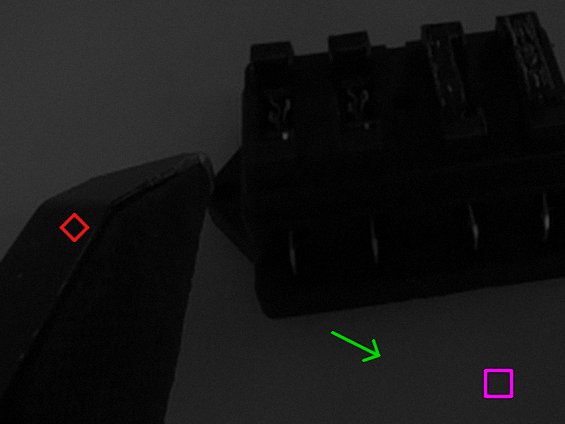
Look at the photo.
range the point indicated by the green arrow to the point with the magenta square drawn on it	2.2 cm.
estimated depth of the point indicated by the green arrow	14.8 cm.
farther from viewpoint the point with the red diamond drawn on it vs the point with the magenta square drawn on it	The point with the magenta square drawn on it.
